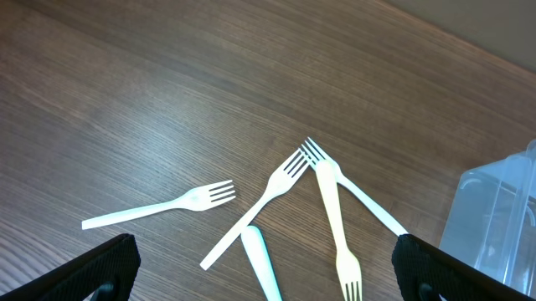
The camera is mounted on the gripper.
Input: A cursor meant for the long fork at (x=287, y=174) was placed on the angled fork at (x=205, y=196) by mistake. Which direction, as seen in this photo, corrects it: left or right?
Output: Right
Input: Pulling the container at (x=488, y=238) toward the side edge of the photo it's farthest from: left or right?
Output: Left
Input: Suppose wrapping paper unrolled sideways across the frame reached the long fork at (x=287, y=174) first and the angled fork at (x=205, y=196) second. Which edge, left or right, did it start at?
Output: Right
